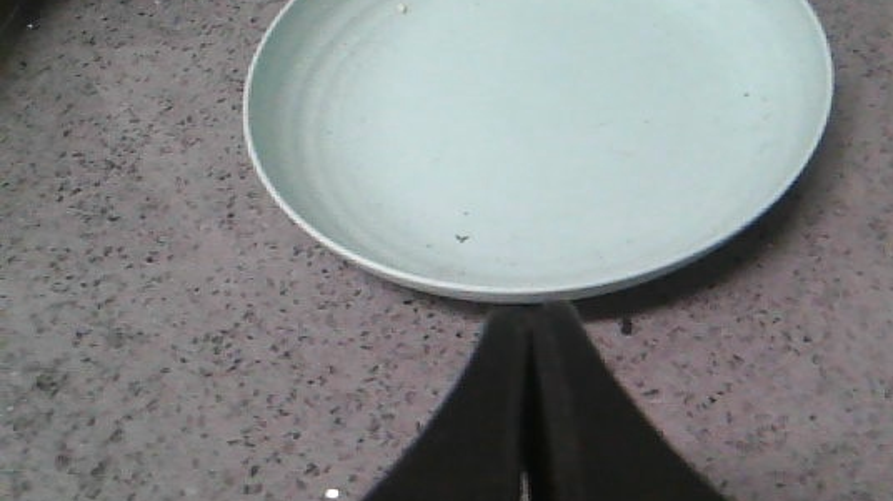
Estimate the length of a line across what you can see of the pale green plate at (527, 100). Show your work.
True size ≈ 19.4 cm
Opposite edges: (245, 99), (830, 99)
Size in pixels = 830 − 245 = 585 px
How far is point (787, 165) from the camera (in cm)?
25.0
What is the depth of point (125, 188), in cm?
28.9
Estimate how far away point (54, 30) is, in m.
0.355
